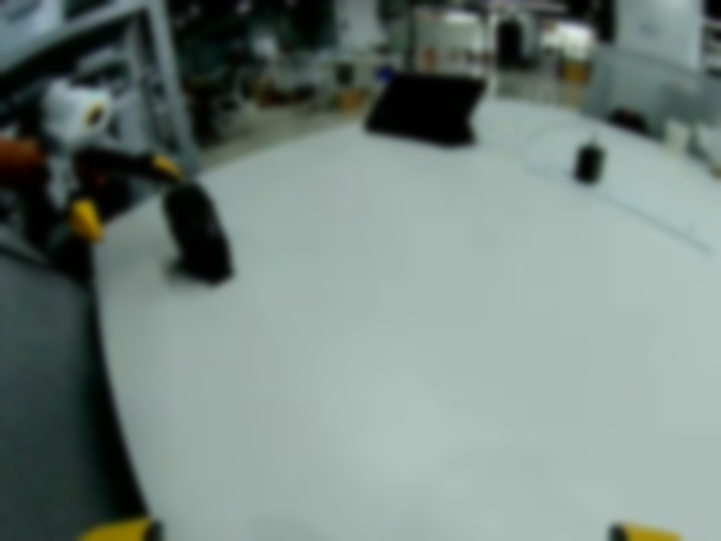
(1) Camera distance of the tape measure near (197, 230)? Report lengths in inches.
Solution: Roughly 13.7 in
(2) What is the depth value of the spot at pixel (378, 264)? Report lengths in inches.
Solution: Roughly 13.4 in
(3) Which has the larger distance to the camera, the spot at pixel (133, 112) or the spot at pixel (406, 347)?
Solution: The spot at pixel (133, 112)
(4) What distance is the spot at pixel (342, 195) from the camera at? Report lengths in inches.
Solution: Roughly 18.6 in
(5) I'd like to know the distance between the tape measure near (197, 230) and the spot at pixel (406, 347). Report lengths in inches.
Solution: Roughly 9.0 in
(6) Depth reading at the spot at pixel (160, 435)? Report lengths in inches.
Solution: Roughly 8.5 in
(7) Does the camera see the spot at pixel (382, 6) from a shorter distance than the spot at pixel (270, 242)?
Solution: Nope
